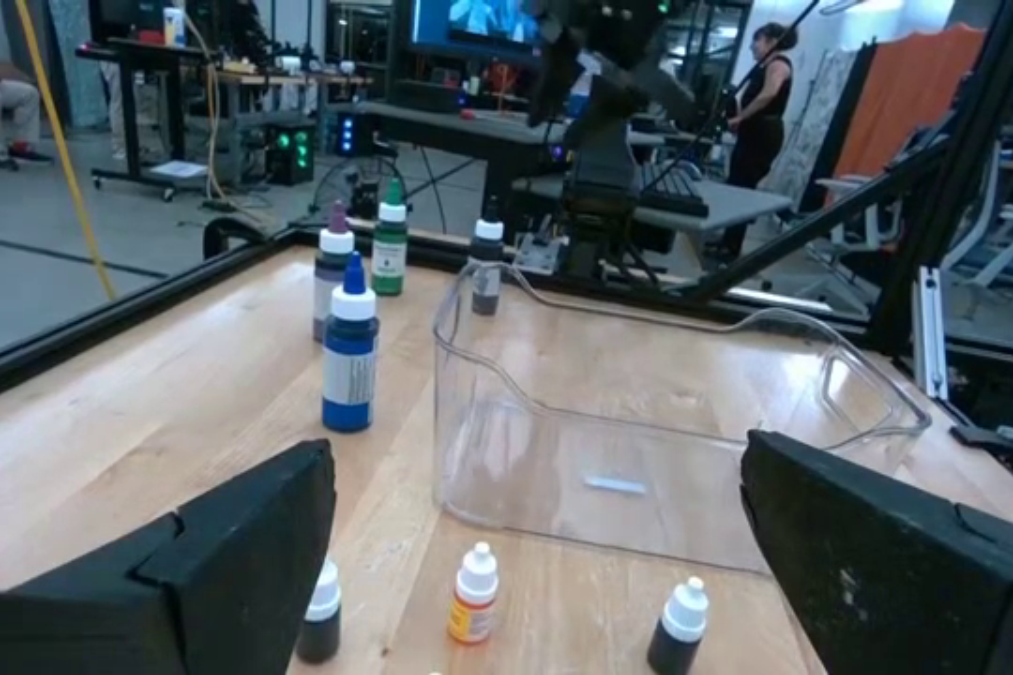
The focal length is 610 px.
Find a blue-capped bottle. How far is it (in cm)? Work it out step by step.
Position in the image: (349, 344)
Edge pixels: (325, 341), (375, 344)
Span in the image = sqrt((375 - 325)^2 + (344 - 341)^2) = 50 px
True span ≈ 3.1 cm
Distance from the camera = focal length * true span / span in the image = 610 * 3.1 / 50 = 37.8 cm
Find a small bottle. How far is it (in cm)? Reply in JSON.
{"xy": [469, 617], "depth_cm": 26.1}
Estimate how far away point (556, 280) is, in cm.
74.2
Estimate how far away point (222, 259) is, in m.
0.641
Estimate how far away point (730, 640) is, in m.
0.288
